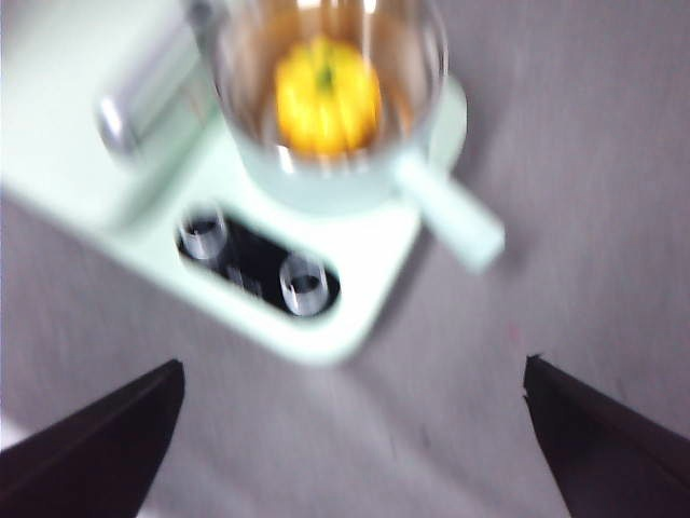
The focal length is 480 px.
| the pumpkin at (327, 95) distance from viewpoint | 35.6 centimetres |
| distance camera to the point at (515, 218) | 43.9 centimetres |
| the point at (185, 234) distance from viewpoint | 35.5 centimetres |
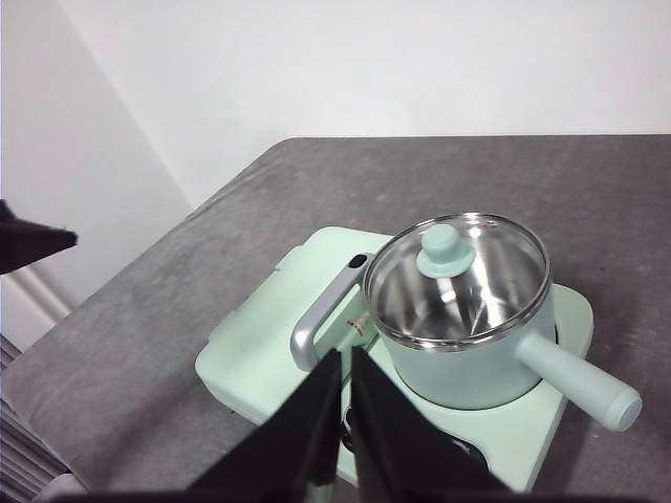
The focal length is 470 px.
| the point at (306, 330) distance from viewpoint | 44.5 centimetres |
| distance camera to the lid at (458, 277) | 40.8 centimetres |
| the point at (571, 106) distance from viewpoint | 72.8 centimetres |
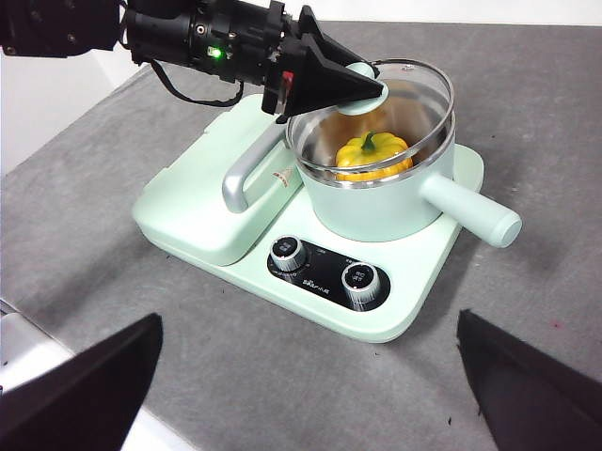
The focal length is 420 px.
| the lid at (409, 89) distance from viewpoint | 42.4 centimetres |
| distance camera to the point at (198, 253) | 45.3 centimetres |
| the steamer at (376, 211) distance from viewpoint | 38.9 centimetres |
